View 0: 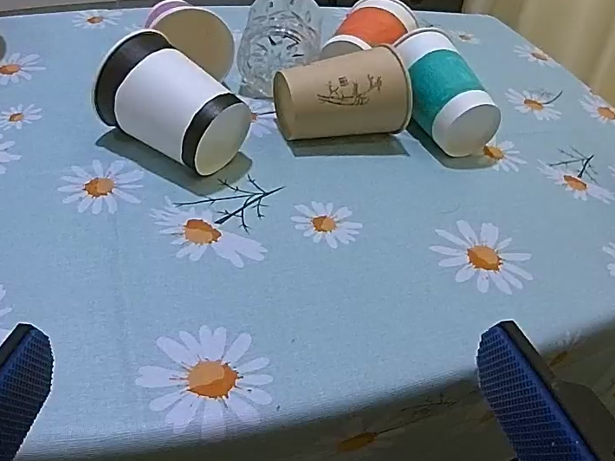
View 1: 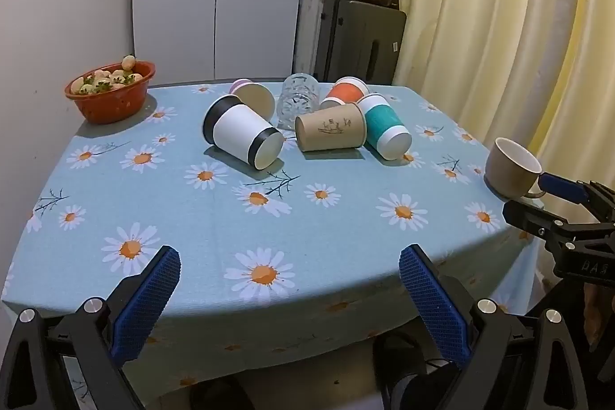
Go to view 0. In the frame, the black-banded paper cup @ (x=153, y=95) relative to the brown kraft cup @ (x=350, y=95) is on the left.
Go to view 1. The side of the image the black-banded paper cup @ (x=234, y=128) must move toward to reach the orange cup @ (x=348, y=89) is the right.
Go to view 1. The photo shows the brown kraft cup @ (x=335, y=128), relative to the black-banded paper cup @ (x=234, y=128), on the right.
